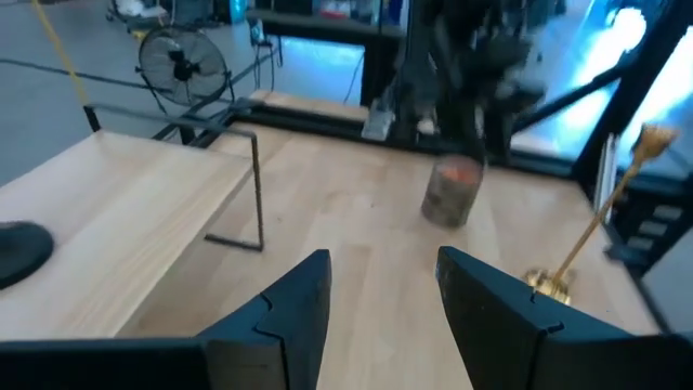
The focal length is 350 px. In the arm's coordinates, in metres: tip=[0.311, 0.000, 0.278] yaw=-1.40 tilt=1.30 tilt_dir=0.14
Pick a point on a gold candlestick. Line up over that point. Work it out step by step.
Gold candlestick: at (657, 135)
Spot straight below the gripper: below the image
Offset right in the image ≈ 0.273 m
Offset up in the image ≈ 0.213 m
Image right, in the arm's axes = (cos(yaw), sin(yaw)) = (cos(-1.40), sin(-1.40)) = (0.170, -0.985)
Image up, in the arm's axes = (-sin(yaw), cos(yaw)) = (0.985, 0.170)
Move = offset right × image right + offset up × image up = 0.273 × (0.170, -0.985) + 0.213 × (0.985, 0.170) = (0.256, -0.233) m
New position = tip + move = (0.311, 0.000) + (0.256, -0.233) = (0.567, -0.233) m
Length of the move = √(0.256² + (-0.233)²) = 0.346 m
Lined up already (within 0.02 m)? 0.346 ≥ 0.02, so no
